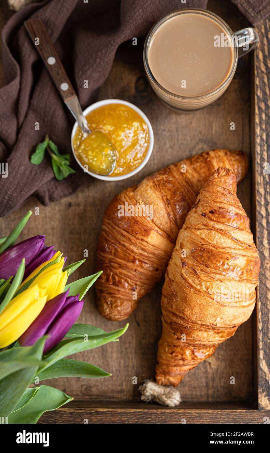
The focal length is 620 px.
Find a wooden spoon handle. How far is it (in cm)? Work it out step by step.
Position in the image: (49, 58)
Edges: (31, 19), (69, 100)
Apparent size = sqrt((69 - 31)**2 + (100 - 19)**2) = 89 px
Actual size ~ 7.2 cm
Depth = focal length * actual size / apparent size = 620 * 7.2 / 89 = 50.2 cm
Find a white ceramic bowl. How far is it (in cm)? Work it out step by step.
Position in the image: (150, 146)
Edges: (110, 99), (122, 179)
Apparent size = sqrt((122 - 110)**2 + (179 - 99)**2) = 81 px
Actual size ~ 6.5 cm
Depth = focal length * actual size / apparent size = 620 * 6.5 / 81 = 49.8 cm
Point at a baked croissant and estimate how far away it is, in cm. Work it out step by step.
Position in the image: (206, 280)
Edges: (176, 385), (232, 171)
Apparent size = sqrt((232 - 176)**2 + (385 - 171)**2) = 221 px
Actual size ~ 16.5 cm
Depth = focal length * actual size / apparent size = 620 * 16.5 / 221 = 46.3 cm
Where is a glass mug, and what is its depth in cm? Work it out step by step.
Position in the image: (237, 51)
Edges: (156, 94), (252, 28)
Apparent size = sqrt((252 - 156)**2 + (94 - 28)**2) = 116 px
Actual size ~ 8.9 cm
Depth = focal length * actual size / apparent size = 620 * 8.9 / 116 = 47.6 cm
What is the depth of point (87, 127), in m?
0.497
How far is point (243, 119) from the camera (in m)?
0.524
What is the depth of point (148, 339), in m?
0.515
